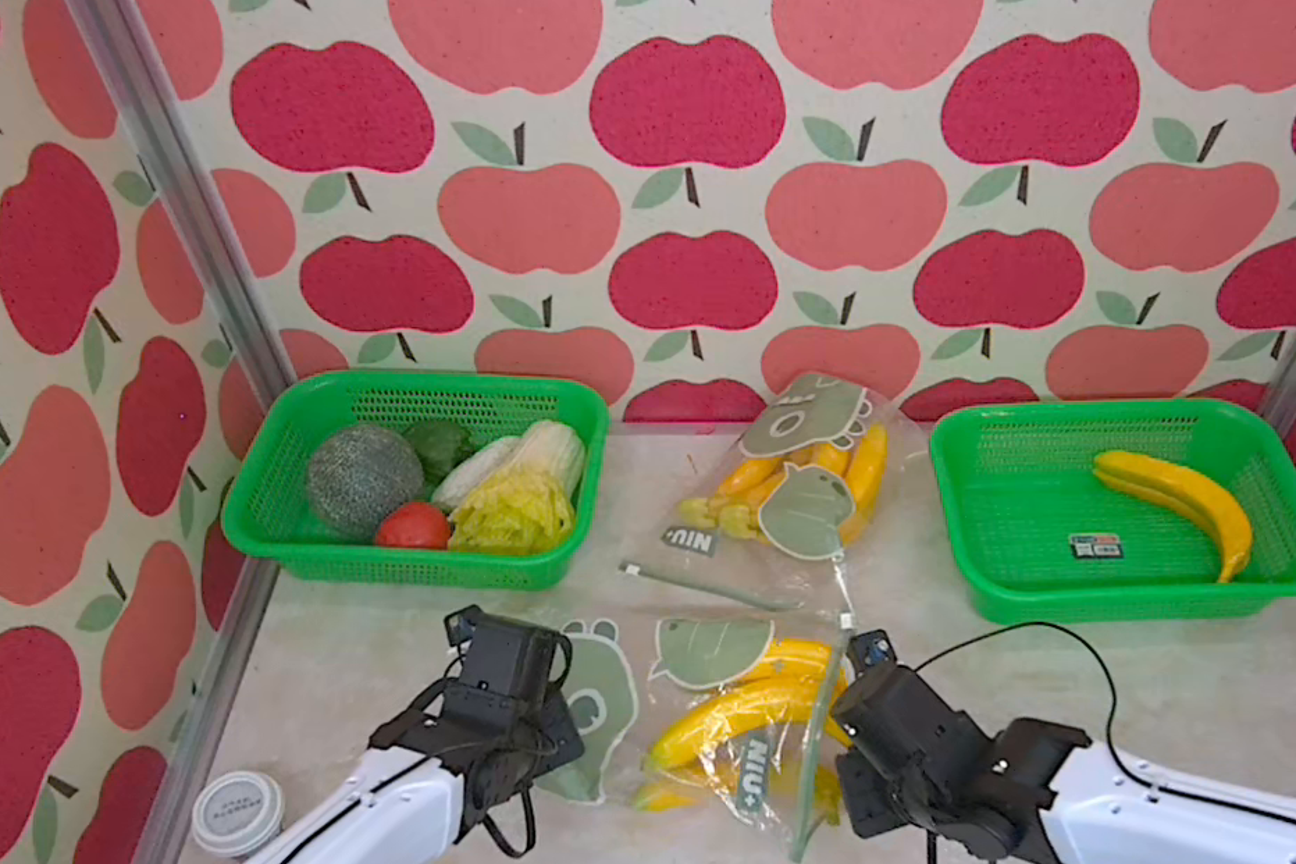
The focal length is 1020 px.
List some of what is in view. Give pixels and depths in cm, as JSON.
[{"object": "green basket with vegetables", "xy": [410, 476], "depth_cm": 108.0}, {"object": "green broccoli head", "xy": [359, 473], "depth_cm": 104.8}, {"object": "small white lidded bottle", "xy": [230, 809], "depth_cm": 85.9}, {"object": "red tomato", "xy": [416, 525], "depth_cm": 105.8}, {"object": "yellow-green cabbage", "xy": [513, 494], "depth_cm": 102.9}, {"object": "bananas in far bag", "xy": [734, 505], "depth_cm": 108.9}]
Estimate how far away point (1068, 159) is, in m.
1.016
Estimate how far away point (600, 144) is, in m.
1.002
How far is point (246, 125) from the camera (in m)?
0.980
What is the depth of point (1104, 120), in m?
0.988
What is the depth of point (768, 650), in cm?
86.8
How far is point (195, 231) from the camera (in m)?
1.031
